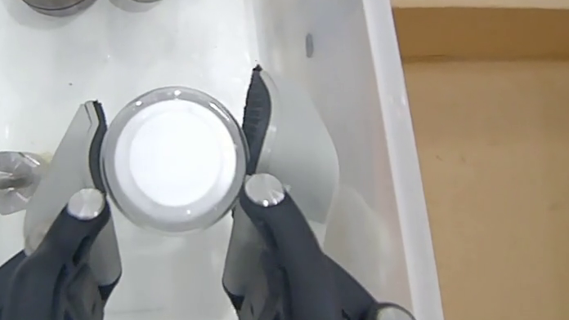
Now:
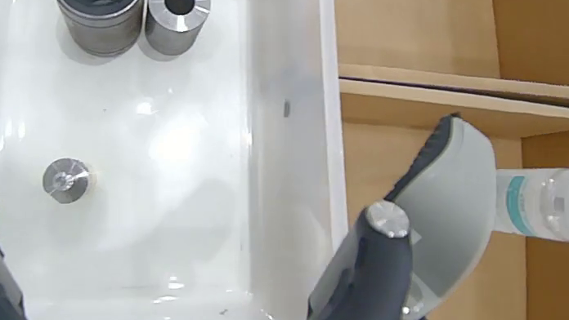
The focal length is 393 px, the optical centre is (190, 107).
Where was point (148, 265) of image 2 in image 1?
[147, 282]
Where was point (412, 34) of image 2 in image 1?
out of view
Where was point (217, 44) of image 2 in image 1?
out of view
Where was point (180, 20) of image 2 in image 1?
out of view
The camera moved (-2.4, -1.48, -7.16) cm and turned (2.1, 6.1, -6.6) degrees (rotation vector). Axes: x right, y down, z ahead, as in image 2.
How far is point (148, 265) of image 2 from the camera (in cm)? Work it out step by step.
Same point in image 1: (147, 282)
Lens distortion: small
Corrected for the turn = (147, 282) rotated by (-2.1, -6.1, 6.6) degrees = (81, 295)
Shift in x = 81 - 148 = -67 px
Pixels from centre = 81 - 190 = -109 px
Depth = (focal length * move right - pixels from centre * move ahead) / shift = (393 * (-2.4) - (-109) * (-7.16)) / (-67) = (-943.2 - 780.44) / (-67) = -1723.64 / (-67) = 25.7 cm
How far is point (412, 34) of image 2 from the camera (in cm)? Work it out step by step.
Same point in image 1: out of view, so can't triangulate
Depth ≈ 30.5 cm
